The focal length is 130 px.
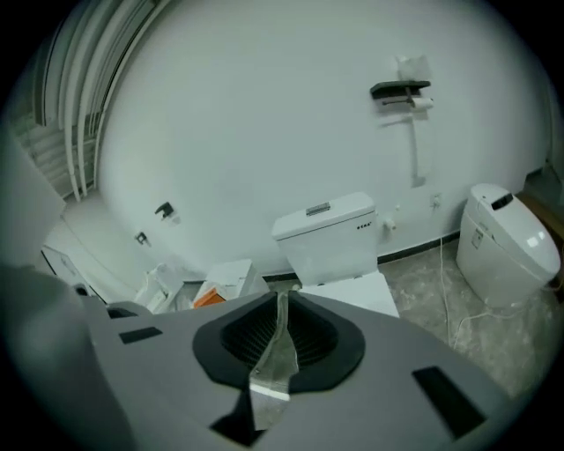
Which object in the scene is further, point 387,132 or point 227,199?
point 227,199

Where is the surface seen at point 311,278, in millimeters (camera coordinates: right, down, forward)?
(131, 241, 572)

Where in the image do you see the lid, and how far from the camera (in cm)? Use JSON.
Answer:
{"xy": [356, 292], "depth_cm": 44.0}

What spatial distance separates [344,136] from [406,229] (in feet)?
2.340

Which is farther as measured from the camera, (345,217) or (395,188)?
(395,188)

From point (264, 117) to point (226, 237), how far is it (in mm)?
881

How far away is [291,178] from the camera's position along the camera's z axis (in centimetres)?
69.4

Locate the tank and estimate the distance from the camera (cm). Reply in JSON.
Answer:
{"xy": [325, 230], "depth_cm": 42.4}

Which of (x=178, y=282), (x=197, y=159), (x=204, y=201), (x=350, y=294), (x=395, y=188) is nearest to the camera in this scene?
(x=350, y=294)

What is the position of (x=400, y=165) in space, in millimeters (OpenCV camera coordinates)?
(608, -312, 519)

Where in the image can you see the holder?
(402, 89)

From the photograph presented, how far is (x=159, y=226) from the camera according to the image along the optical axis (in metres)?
1.178

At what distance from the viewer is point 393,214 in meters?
0.670

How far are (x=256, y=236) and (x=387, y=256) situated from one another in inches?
39.16

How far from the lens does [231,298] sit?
0.610 metres

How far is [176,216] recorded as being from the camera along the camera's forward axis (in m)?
1.031

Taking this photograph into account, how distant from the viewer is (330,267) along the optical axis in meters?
0.515

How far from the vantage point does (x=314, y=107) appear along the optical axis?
1.575 feet

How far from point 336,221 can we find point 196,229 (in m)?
1.139

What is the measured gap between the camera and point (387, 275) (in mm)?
788
